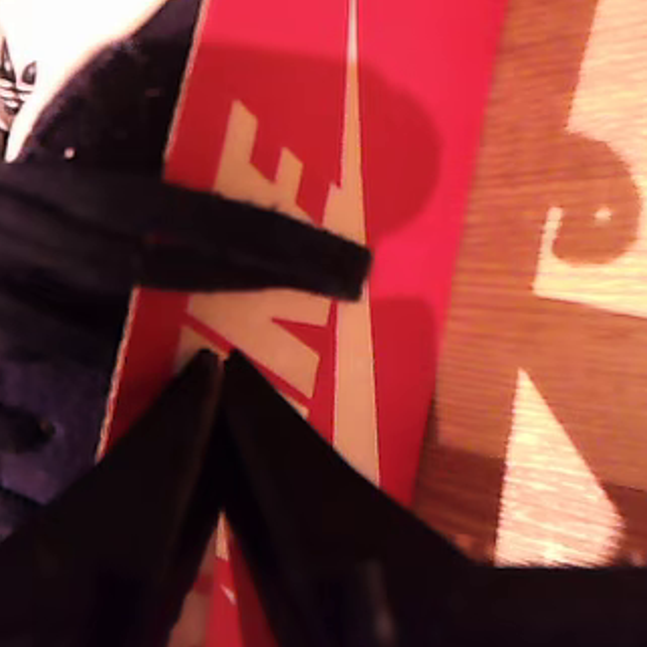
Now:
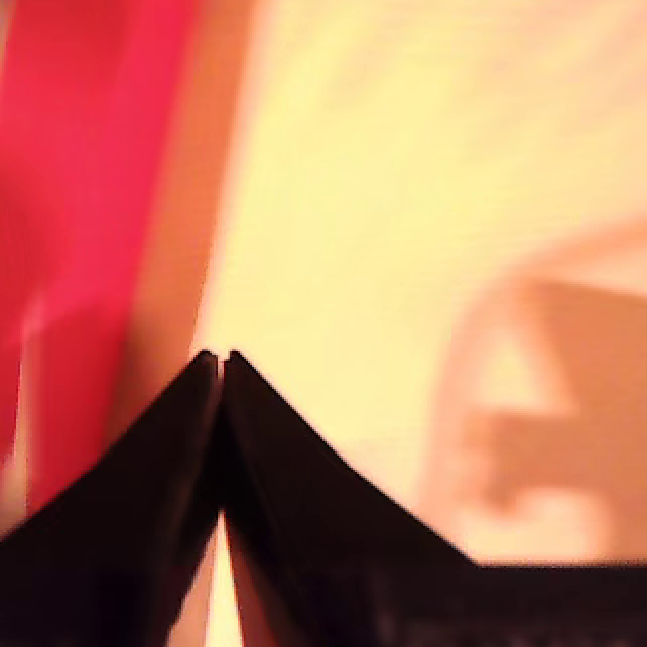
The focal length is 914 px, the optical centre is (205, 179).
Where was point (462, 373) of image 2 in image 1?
out of view
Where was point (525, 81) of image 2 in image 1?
out of view
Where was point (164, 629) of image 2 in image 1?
on the gripper
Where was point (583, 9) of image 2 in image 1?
out of view
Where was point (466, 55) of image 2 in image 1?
out of view
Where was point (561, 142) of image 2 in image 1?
out of view
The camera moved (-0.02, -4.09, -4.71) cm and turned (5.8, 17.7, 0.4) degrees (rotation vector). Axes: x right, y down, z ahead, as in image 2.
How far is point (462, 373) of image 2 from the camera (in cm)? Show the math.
Same point in image 1: out of view, so can't triangulate
Estimated depth ≈ 22.2 cm
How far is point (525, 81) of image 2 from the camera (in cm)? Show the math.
Same point in image 1: out of view, so can't triangulate
Estimated depth ≈ 23.4 cm
